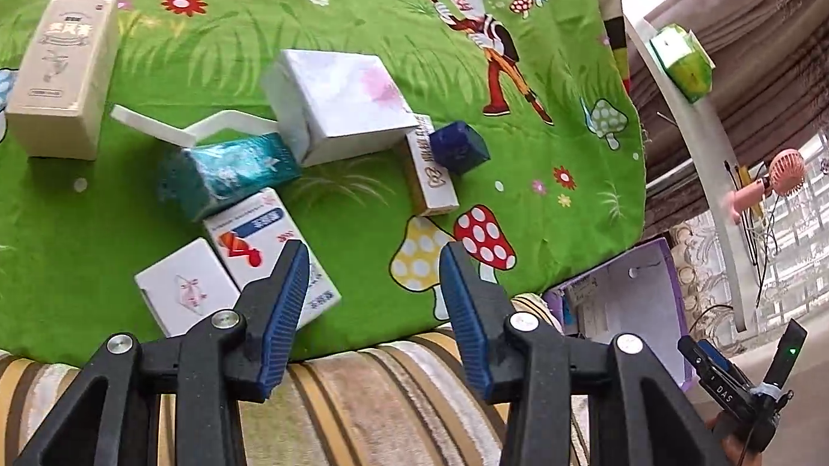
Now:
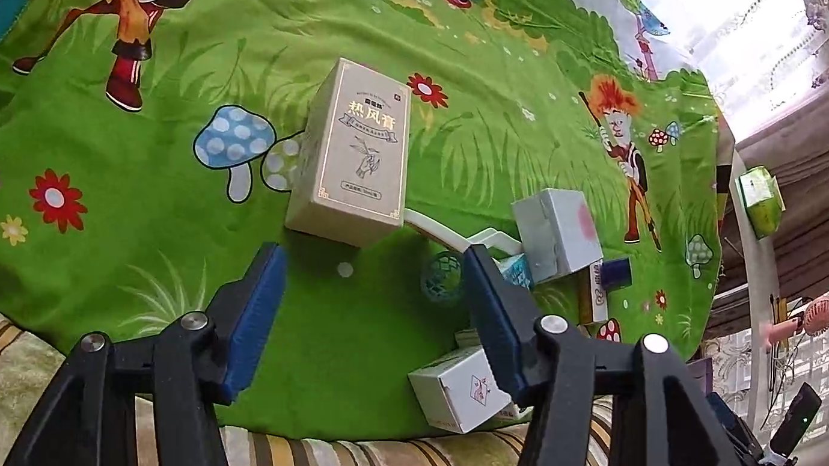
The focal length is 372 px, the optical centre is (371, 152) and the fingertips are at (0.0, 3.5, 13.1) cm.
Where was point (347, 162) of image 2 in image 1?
[37, 72]
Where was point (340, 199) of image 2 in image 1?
[26, 104]
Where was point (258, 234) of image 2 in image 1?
[12, 167]
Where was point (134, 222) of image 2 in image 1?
out of view
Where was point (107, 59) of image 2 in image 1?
out of view
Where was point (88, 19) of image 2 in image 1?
out of view
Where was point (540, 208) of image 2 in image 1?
[279, 73]
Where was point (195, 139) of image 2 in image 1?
out of view
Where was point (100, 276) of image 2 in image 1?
out of view
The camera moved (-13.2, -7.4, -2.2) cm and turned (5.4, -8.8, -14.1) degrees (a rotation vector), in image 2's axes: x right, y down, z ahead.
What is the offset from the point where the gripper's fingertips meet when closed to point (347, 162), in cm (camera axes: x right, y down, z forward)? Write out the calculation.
In image 1: (37, 72)
Lens distortion: too large to triangulate
Depth ≈ 19.0 cm
Right of the camera = (x - centre x) · depth / focal length = (347 - 371) · 19.0 / 372 = -1.2 cm
Down from the camera = (y - centre y) · depth / focal length = (162 - 152) · 19.0 / 372 = 0.5 cm
From the fingertips = (right, down, depth) - fingertips = (-1.2, 0.5, 19.0) - (0.0, 3.5, 13.1) = (-1.2, -3.0, 5.9) cm
Is that point where the fingertips would close? no
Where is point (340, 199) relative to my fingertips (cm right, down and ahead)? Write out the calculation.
In image 1: (26, 104)
Lens distortion: too large to triangulate
Depth ≈ 18.0 cm
Right of the camera = (x - centre x) · depth / focal length = (340 - 371) · 18.0 / 372 = -1.5 cm
Down from the camera = (y - centre y) · depth / focal length = (199 - 152) · 18.0 / 372 = 2.3 cm
From the fingertips = (right, down, depth) - fingertips = (-1.5, 2.3, 18.0) - (0.0, 3.5, 13.1) = (-1.5, -1.2, 4.9) cm
Is that point where the fingertips would close? no
